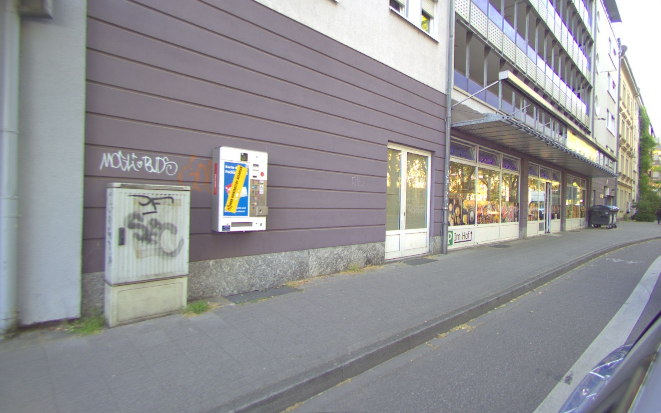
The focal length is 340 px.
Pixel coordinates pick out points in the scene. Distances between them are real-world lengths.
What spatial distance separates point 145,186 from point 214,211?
1005mm

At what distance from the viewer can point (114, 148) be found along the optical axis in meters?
3.62

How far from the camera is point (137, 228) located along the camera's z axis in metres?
3.50

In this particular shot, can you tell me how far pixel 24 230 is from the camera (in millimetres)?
3138

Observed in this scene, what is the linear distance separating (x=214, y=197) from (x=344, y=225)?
2.50 m

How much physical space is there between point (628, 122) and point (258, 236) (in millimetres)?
44033

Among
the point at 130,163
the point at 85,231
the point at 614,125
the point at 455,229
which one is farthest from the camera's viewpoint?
the point at 614,125

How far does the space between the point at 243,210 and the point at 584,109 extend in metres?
23.3

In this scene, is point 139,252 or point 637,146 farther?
point 637,146

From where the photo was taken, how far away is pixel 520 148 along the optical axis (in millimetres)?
12361

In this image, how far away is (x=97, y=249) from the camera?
3.54 metres

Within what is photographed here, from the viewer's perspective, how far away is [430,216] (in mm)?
8402

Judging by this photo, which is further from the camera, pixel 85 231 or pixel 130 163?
pixel 130 163

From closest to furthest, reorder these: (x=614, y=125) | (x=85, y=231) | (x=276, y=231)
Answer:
(x=85, y=231) → (x=276, y=231) → (x=614, y=125)

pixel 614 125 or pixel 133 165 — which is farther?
pixel 614 125

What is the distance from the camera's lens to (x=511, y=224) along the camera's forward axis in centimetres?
1229

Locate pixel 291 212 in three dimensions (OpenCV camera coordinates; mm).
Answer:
(-529, 149, 5281)

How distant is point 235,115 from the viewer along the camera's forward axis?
4613mm

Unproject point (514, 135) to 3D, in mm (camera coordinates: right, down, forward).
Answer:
(5434, -1874, 9876)

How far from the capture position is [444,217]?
861 centimetres

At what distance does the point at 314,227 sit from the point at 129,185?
2.87 meters

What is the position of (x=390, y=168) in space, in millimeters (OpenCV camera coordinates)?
(1386, -701, 7330)

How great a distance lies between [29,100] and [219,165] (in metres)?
1.86
